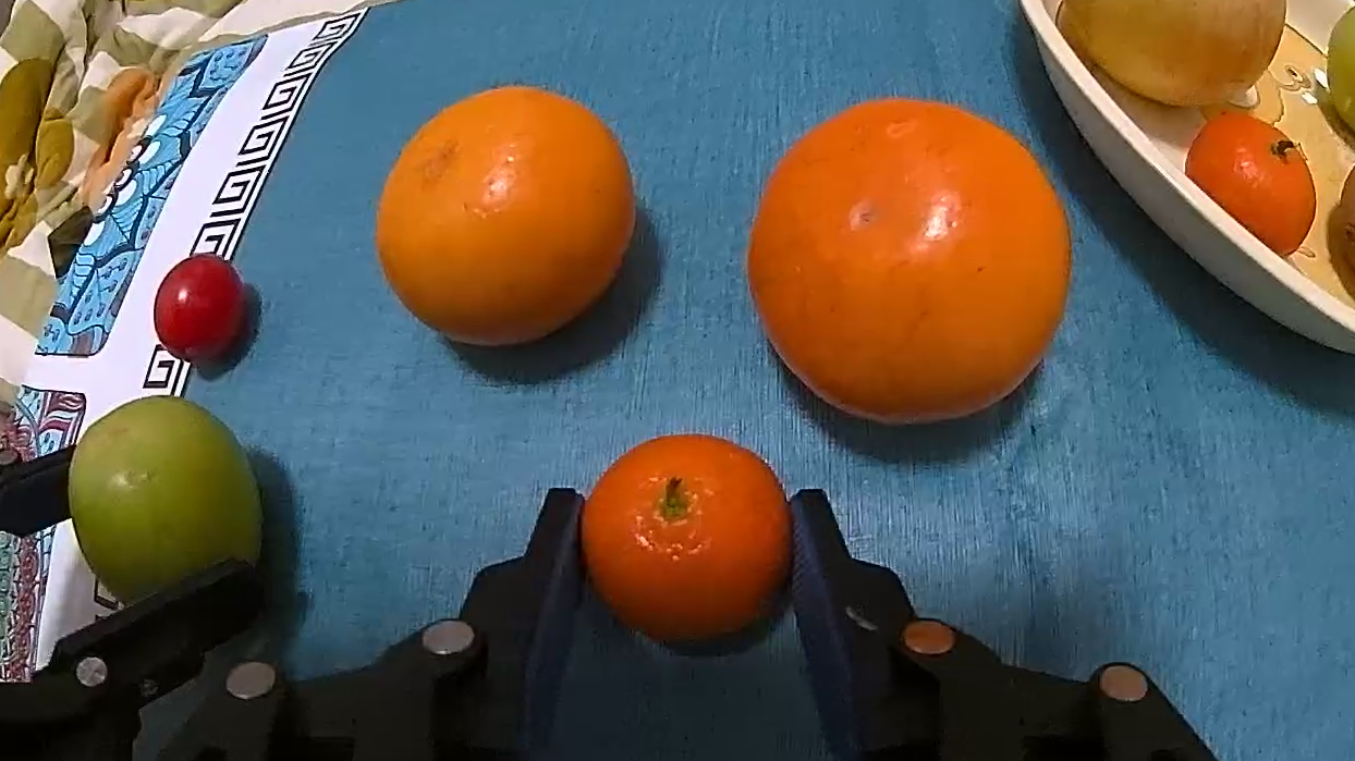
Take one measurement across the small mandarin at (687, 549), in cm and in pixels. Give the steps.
True span: about 3.5 cm
Edges: (677, 434), (696, 640)
Span in the image = sqrt((696 - 677)^2 + (640 - 434)^2) = 207 px
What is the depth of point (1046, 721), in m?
0.064
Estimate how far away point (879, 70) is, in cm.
18.1
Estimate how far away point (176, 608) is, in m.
0.097
